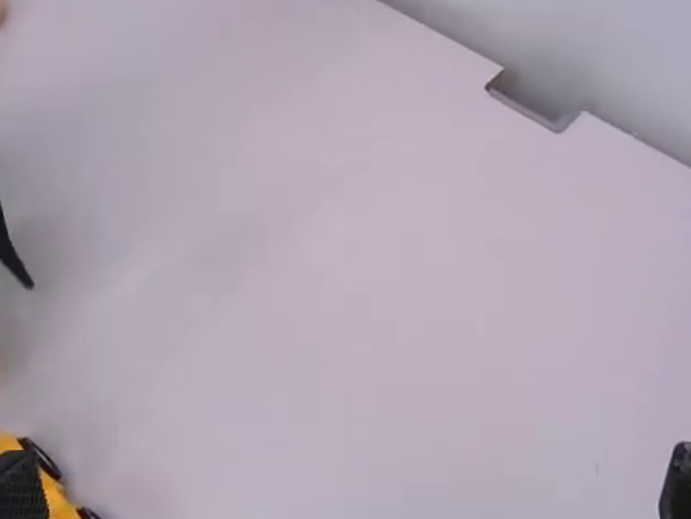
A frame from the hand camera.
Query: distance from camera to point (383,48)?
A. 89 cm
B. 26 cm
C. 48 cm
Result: C
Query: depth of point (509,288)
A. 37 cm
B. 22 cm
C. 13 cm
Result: A
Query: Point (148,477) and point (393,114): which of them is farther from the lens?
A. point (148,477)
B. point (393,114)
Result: B
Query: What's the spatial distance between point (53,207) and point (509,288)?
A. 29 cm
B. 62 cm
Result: A
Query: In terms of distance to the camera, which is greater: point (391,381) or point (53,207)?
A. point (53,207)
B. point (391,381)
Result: A
